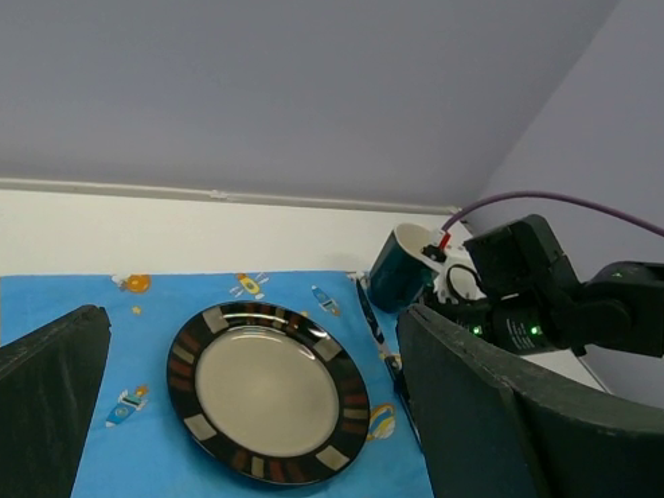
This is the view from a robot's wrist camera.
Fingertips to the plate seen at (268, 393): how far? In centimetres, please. 42.2 cm
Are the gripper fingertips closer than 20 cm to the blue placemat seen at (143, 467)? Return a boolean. False
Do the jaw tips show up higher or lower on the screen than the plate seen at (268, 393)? Higher
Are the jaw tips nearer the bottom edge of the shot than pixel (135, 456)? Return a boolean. False
